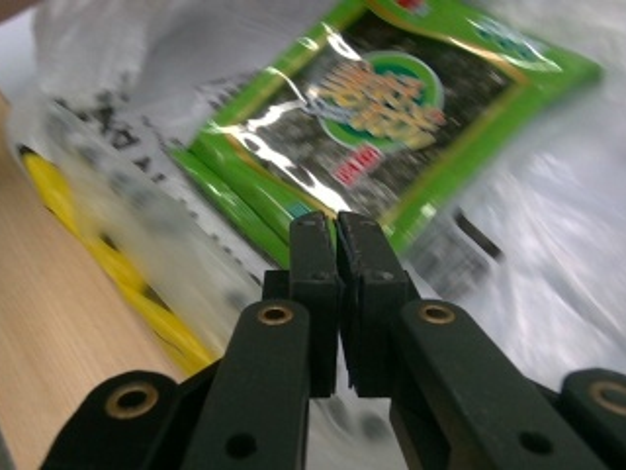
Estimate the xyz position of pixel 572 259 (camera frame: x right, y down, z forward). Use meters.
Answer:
(0.092, 0.009, 0.152)

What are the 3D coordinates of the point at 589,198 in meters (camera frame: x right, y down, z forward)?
(0.103, -0.014, 0.159)

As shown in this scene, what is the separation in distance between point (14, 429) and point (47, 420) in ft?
0.061

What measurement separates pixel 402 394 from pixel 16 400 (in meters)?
0.219

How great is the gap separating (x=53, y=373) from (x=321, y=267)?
19.4 centimetres

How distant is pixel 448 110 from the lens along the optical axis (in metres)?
0.170

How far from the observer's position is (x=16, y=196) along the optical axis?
261 mm

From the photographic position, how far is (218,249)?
18.2 cm

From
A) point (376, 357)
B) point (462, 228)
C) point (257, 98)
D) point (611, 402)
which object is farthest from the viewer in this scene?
point (257, 98)

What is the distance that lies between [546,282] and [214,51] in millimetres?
202

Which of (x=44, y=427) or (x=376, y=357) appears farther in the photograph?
(x=44, y=427)

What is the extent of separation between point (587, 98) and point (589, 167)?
0.032m

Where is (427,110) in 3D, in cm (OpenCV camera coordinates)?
(4.6, -5.0, 17.3)

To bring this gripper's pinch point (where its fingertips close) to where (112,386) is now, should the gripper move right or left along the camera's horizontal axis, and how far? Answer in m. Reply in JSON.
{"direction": "left", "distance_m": 0.034}

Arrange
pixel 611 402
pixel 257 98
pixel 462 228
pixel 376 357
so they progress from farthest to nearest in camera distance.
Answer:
pixel 257 98
pixel 462 228
pixel 376 357
pixel 611 402

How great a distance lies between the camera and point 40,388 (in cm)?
20.7

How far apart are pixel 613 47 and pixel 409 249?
12.8cm

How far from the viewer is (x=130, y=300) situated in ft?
0.650

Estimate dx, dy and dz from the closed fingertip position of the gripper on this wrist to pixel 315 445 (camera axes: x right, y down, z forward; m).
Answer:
(-0.006, 0.067, 0.035)

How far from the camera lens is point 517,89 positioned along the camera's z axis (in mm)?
164

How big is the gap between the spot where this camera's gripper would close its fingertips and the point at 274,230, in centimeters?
6.2

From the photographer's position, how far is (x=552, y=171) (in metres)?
0.166

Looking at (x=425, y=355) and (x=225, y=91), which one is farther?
(x=225, y=91)

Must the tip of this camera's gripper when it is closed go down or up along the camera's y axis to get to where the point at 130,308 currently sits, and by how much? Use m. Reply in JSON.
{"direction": "down", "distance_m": 0.031}

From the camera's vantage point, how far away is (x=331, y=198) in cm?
16.7

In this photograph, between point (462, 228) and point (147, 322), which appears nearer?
point (462, 228)

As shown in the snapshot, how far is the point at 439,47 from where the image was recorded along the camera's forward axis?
18.1cm
